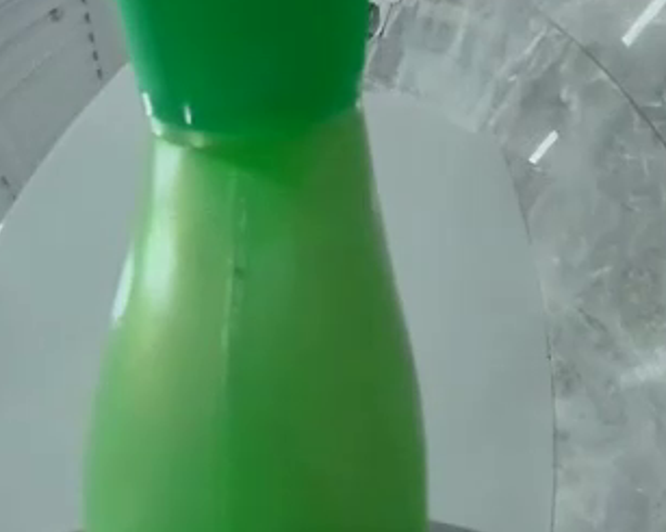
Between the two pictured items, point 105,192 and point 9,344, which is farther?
point 105,192

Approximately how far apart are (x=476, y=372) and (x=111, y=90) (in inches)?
21.38

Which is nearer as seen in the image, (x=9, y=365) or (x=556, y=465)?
(x=9, y=365)

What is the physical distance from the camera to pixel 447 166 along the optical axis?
45.6 centimetres

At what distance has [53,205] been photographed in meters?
0.253

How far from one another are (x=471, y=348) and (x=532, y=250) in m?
0.185

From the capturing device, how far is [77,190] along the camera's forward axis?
26.9 centimetres

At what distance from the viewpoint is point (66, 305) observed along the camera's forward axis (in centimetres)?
20.9

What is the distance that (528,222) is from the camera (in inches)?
16.86

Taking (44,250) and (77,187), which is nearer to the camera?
(44,250)

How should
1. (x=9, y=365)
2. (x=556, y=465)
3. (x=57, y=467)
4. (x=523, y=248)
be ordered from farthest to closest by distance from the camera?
(x=523, y=248), (x=556, y=465), (x=9, y=365), (x=57, y=467)

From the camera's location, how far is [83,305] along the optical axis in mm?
213

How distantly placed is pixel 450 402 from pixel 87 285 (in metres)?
0.326

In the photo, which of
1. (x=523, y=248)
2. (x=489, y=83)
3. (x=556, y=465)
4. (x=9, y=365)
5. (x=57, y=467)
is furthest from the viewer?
(x=489, y=83)

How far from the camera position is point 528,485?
0.249 m

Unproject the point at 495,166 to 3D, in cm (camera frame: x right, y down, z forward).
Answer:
(24.7, -15.8, 49.9)

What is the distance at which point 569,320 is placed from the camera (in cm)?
31.9

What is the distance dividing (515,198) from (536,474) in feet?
1.182

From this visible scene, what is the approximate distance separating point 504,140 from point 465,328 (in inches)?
14.77

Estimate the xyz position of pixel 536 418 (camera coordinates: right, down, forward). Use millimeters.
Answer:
(211, 140, 287)

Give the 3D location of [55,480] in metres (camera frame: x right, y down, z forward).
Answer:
(-0.186, 0.136, 0.140)

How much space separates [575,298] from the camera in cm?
32.0

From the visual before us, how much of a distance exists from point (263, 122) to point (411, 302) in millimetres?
270
